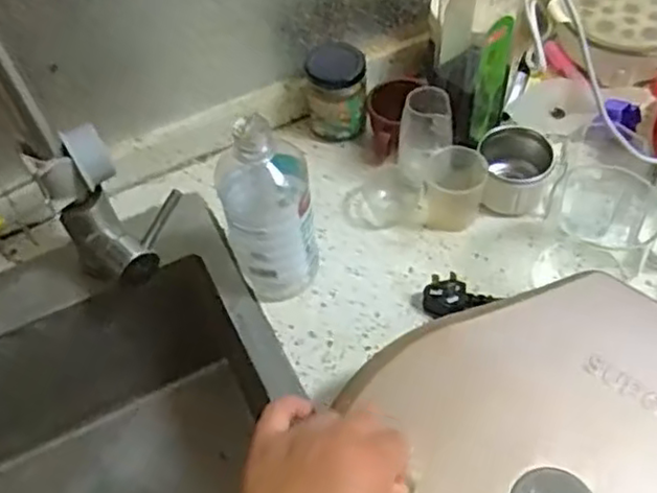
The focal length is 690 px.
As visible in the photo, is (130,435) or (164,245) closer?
(164,245)

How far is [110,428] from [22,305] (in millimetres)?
190

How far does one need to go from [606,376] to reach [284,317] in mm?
272

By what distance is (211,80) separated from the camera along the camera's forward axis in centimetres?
67.9

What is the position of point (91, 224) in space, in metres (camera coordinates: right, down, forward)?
(-0.198, -0.019, 0.577)

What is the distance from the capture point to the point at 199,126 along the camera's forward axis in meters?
0.704

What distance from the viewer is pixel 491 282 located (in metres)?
0.613

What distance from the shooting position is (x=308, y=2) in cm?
67.0

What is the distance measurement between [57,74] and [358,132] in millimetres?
289

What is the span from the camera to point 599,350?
1.473 feet

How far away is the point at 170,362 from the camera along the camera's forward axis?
743 millimetres

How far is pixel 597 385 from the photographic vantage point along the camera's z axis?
42.9 centimetres

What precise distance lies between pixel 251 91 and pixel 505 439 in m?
0.440

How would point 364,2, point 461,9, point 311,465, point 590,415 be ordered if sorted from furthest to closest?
point 364,2 > point 461,9 > point 590,415 > point 311,465

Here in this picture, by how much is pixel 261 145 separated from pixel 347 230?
7.31 inches

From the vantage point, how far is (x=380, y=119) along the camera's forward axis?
27.54 inches

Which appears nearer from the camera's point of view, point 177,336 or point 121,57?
point 121,57

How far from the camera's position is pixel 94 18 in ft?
1.890

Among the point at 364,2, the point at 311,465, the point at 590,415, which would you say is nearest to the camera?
the point at 311,465

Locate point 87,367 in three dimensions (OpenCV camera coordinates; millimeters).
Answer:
(-238, 119, 683)

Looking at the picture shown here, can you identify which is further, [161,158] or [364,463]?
[161,158]

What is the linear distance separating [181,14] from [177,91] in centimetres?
7.7

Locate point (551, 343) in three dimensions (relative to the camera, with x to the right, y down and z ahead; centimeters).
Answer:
(14.5, 6.3, 44.8)
